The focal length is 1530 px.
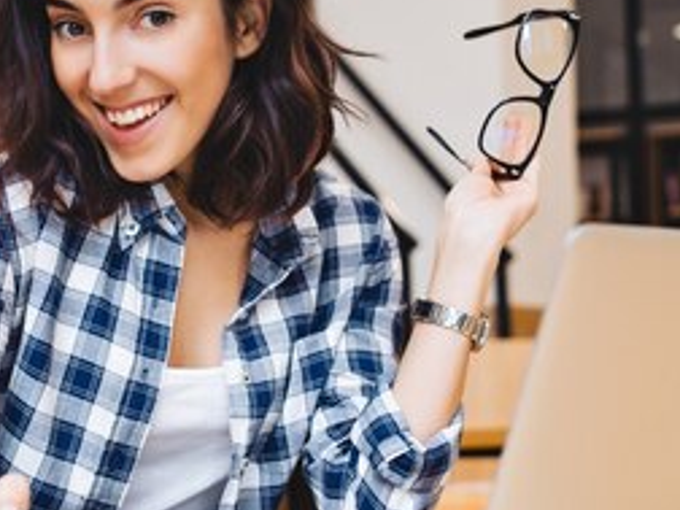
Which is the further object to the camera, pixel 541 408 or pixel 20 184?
pixel 20 184

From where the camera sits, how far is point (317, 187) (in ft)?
5.05

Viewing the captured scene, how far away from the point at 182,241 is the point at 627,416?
0.66 meters

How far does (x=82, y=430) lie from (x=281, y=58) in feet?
1.40

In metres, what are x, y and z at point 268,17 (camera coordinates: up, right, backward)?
(0.23, -0.07, -1.50)

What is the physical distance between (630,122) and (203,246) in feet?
23.0

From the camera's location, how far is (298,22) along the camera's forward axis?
1.51 m

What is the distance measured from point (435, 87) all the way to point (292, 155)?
11.8ft

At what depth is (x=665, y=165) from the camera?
8.54 meters

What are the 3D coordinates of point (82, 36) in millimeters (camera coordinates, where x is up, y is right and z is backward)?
(191, -225, -1319)

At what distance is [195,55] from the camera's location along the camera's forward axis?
1.35m

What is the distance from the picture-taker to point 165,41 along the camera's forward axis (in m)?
1.32

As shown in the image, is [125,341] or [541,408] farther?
[125,341]

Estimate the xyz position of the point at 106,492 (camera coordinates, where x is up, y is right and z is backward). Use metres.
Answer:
(-0.21, -0.21, -1.36)

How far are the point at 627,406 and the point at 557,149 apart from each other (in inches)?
175

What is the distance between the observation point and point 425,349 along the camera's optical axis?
4.36ft

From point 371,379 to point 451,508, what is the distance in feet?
5.38

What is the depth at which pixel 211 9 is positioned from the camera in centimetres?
138

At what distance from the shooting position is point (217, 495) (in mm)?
1436

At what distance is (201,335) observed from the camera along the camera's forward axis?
1434 millimetres
